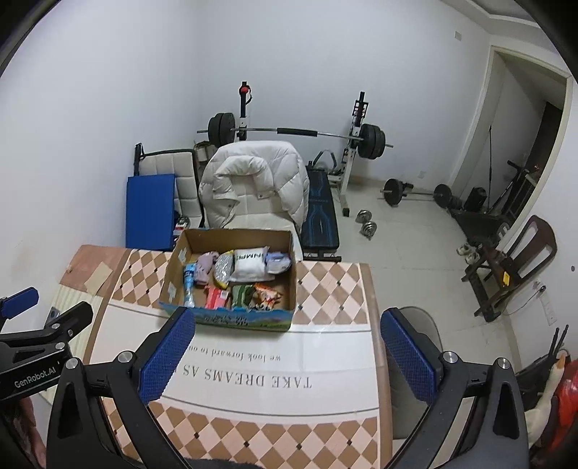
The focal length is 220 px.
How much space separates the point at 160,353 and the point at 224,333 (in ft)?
1.60

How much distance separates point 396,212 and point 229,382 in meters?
2.12

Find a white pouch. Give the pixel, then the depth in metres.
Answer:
[249,263], 0.589 metres

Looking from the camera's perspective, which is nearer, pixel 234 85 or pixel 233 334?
pixel 233 334

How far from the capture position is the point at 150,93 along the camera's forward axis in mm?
904

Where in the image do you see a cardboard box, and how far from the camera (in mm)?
[173, 267], 542 mm

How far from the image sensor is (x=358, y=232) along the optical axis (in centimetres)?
179.5

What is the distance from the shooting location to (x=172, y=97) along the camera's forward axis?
116.7 cm

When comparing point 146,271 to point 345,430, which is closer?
point 345,430

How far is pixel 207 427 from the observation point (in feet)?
1.14

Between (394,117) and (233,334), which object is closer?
(233,334)

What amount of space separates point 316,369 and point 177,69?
1886mm

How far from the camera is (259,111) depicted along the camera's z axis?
1.74 metres

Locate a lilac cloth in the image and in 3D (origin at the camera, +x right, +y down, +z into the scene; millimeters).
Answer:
[205, 265], at (-231, 58, 596)

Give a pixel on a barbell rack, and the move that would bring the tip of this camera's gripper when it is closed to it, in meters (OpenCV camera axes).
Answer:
(289,132), offset (0.014, -0.937, 1.492)

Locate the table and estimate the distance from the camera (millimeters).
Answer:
(325, 285), 633 millimeters

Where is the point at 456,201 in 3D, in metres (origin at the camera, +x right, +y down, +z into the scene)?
(2.034, -0.521, 2.091)

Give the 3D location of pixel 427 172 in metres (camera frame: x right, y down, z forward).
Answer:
(1.627, -0.846, 2.123)

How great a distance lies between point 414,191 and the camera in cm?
228.0

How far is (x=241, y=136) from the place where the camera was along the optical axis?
1.68 m

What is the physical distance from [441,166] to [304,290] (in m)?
2.49

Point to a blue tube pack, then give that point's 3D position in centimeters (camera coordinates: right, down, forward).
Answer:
[189, 283], at (-26.8, 10.6, 55.9)

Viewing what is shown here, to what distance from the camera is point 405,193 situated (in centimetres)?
223.4
